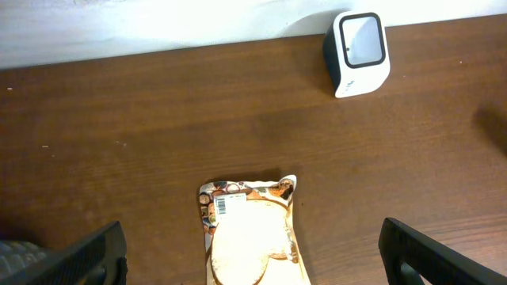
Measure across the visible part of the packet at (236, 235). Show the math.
Physical size ≈ 13.3 cm
Opposite edges: (205, 238), (293, 230)
Apparent size = √((293 − 205)² + (238 − 230)²) = 88 px
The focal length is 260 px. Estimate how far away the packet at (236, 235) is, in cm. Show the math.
Distance from the camera = focal length × physical size ÷ apparent size = 260 × 13.3 ÷ 88 = 39.3 cm
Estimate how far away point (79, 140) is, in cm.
42.2
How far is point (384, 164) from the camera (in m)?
0.448
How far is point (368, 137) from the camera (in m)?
0.459
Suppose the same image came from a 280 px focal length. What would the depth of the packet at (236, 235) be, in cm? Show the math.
Distance from the camera = focal length × physical size ÷ apparent size = 280 × 13.3 ÷ 88 = 42.3 cm
